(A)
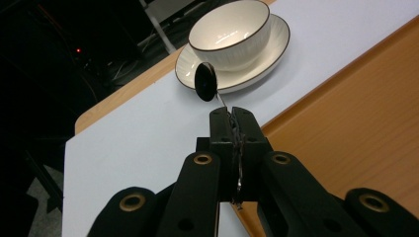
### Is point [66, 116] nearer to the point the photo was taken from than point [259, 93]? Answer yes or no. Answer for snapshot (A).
no

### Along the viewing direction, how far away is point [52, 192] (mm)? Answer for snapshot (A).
1175 mm

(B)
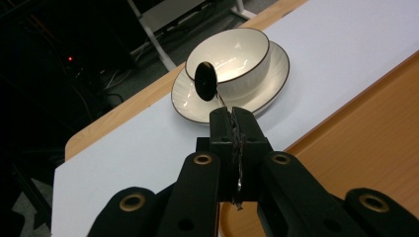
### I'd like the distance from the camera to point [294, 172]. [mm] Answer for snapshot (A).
67 mm

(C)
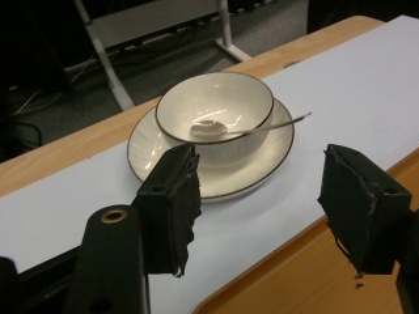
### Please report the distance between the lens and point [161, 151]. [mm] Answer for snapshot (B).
313 mm

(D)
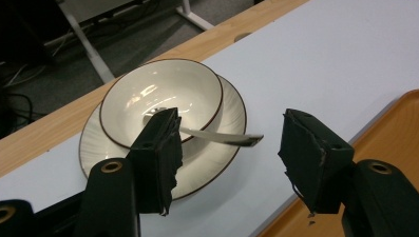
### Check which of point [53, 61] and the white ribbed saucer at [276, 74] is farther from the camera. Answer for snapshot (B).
point [53, 61]

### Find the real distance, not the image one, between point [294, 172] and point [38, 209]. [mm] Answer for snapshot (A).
1632 mm

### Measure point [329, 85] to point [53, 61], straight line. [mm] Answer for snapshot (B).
1316 mm

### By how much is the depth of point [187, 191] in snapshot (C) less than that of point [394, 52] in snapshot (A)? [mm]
156 mm

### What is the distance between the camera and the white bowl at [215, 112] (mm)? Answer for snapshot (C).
321 mm

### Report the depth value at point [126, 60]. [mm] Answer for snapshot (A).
1758 mm

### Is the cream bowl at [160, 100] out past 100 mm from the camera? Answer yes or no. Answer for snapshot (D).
yes

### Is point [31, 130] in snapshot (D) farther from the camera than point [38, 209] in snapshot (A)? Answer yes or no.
no

